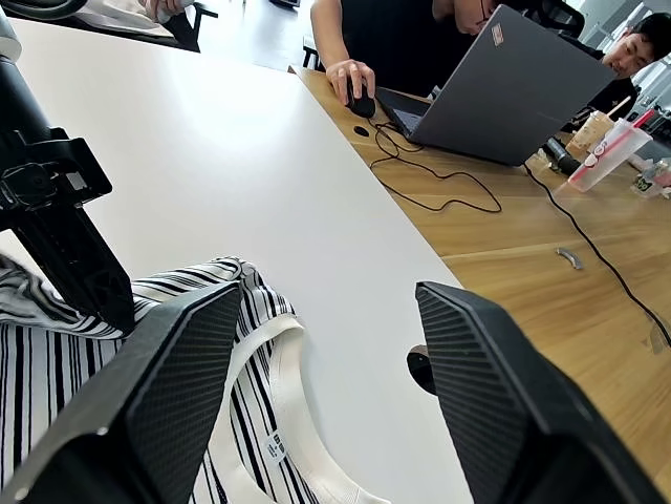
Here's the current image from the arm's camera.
In camera coordinates, pixel (513, 233) has a depth of 53.5 cm.
The depth of pixel (143, 155) is 33.9 cm.
The range from the camera to pixel (354, 320) is 29.5 cm.
Judging by eye, pixel (11, 474) is 14.9 cm from the camera.
Pixel (65, 186) sits 14.9 cm from the camera.
